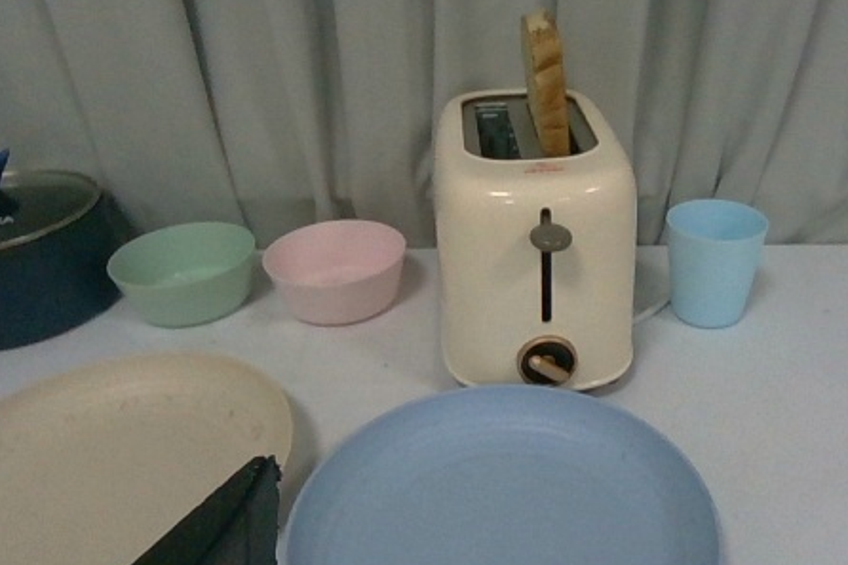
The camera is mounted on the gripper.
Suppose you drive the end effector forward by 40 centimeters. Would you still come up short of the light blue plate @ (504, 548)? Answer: Nope
